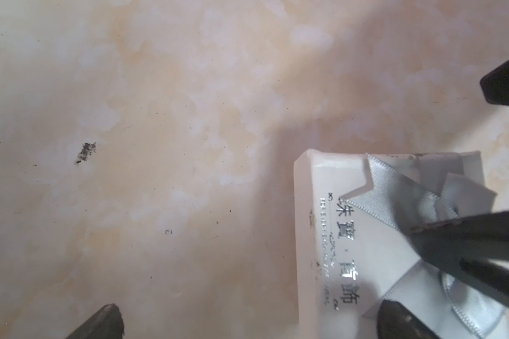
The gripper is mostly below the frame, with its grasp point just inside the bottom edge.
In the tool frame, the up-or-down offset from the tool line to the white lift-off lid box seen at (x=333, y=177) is 1.4 inches up.
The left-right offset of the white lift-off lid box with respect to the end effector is 1.4 inches right.
